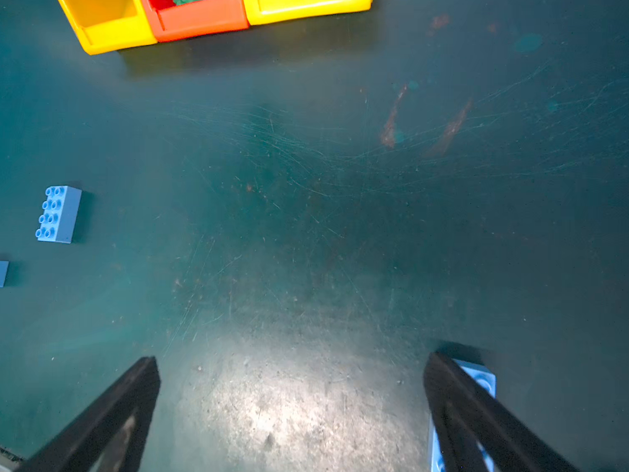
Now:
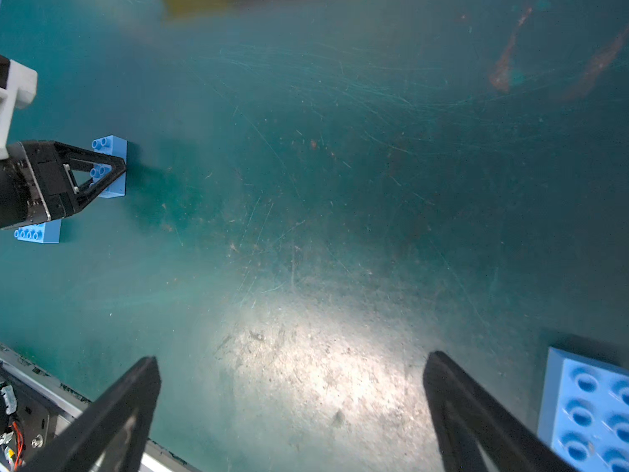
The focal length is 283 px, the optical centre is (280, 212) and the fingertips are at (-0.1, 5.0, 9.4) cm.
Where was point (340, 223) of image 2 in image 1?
[271, 256]
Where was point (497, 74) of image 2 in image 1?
[385, 134]
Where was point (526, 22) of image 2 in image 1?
[403, 97]
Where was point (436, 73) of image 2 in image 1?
[343, 132]
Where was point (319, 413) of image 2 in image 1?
[252, 439]
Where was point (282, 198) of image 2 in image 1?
[223, 236]
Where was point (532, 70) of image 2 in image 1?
[409, 132]
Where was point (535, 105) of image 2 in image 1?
[412, 158]
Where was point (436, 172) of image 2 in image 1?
[345, 211]
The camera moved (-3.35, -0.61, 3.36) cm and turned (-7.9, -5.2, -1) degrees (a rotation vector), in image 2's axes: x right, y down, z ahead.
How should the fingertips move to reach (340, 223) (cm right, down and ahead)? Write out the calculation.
Same point in image 1: (271, 256)
Lens distortion: small
With the camera's turn undone = (271, 256) rotated by (7.9, 5.2, 1) degrees = (296, 217)
Parallax in x = 296 − 340 = -44 px
Pixels from centre = 296 − 280 = 16 px
Depth = (focal length × move right − pixels from centre × move ahead) ÷ parallax = (283 × (-3.35) − 16 × 3.36) ÷ (-44) = (-948.05 − 53.76) ÷ (-44) = -1001.81 ÷ (-44) = 22.8 cm
Right of the camera = (x − centre x) × depth ÷ focal length = (340 − 280) × 22.8 ÷ 283 = 4.8 cm
Down from the camera = (y − centre y) × depth ÷ focal length = (223 − 212) × 22.8 ÷ 283 = 0.9 cm
Offset = (right, down, depth) − fingertips = (4.8, 0.9, 22.8) − (-0.1, 5.0, 9.4) = (4.9, -4.1, 13.4) cm
Between the fingers? no
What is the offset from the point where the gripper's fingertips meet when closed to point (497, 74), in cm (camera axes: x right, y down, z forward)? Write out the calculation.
Same point in image 1: (385, 134)
Lens distortion: small
With the camera's turn undone = (385, 134) rotated by (7.9, 5.2, 1) degrees = (423, 88)
Parallax in x = 423 − 497 = -74 px
Pixels from centre = 423 − 280 = 143 px
Depth = (focal length × move right − pixels from centre × move ahead) ÷ parallax = (283 × (-3.35) − 143 × 3.36) ÷ (-74) = (-948.05 − 480.48) ÷ (-74) = -1428.53 ÷ (-74) = 19.3 cm
Right of the camera ≈ 14.9 cm
Down from the camera ≈ -8.8 cm
Offset = (right, down, depth) − fingertips = (14.9, -8.8, 19.3) − (-0.1, 5.0, 9.4) = (15.0, -13.8, 9.9) cm
Between the fingers? no
